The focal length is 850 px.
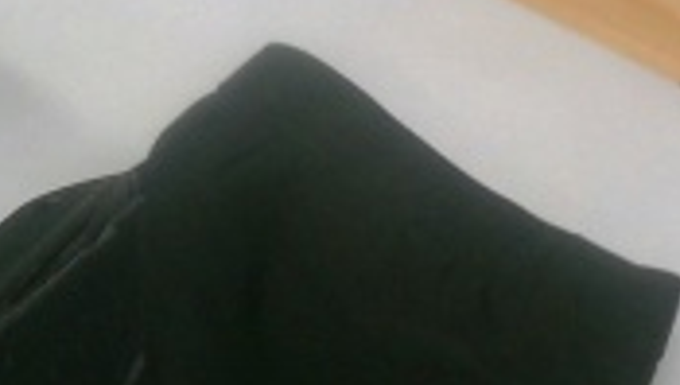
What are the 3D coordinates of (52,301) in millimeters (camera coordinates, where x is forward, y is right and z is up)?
(68, -22, -8)

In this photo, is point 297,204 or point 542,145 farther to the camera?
point 542,145

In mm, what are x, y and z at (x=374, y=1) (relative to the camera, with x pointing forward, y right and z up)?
(355, 15, 80)

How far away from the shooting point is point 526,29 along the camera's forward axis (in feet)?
1.135

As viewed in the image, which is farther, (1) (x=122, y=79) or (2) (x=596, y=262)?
(1) (x=122, y=79)

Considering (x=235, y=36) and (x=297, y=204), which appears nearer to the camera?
(x=297, y=204)

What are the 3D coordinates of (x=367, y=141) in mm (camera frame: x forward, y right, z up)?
(264, 9, 16)

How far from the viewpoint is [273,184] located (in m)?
0.262

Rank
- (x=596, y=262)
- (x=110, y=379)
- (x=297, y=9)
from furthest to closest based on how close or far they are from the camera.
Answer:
(x=297, y=9) > (x=596, y=262) > (x=110, y=379)

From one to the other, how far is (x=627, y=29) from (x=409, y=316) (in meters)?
0.209

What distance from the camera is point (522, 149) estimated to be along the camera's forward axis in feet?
1.001

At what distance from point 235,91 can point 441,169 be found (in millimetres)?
73

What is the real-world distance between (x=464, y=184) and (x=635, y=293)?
2.35 inches

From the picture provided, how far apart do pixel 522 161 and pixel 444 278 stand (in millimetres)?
76

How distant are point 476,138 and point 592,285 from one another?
90mm

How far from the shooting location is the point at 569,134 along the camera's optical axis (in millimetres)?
310

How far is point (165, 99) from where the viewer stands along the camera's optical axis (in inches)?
12.41

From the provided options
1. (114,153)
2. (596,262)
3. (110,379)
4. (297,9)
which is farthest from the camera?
(297,9)

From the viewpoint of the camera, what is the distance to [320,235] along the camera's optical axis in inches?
10.01

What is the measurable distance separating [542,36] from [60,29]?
193mm

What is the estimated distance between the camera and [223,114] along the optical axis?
27.5 cm

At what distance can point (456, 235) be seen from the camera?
25.0 cm

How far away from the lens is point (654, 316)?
22.7 cm
